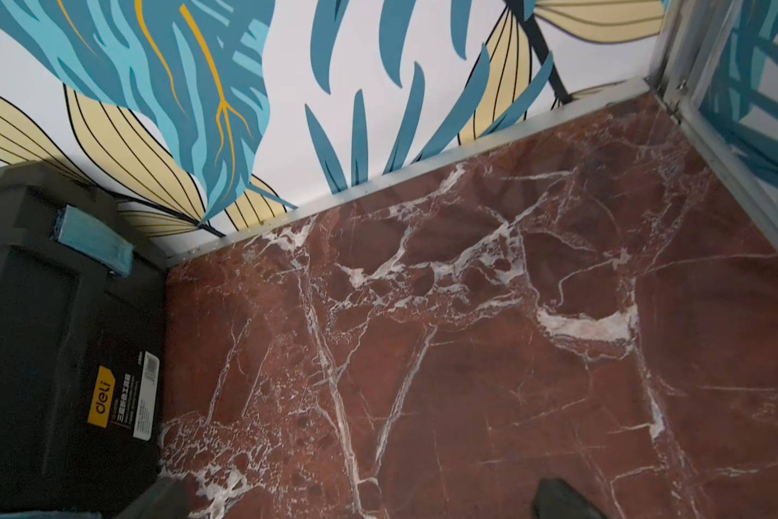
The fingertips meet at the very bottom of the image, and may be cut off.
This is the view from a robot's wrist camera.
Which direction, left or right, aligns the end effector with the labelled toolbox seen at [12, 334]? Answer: left
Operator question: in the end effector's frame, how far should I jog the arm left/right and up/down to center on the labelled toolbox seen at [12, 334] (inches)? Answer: left 10.4, down 2.6
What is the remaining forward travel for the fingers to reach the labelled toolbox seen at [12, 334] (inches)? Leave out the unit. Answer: 6.7
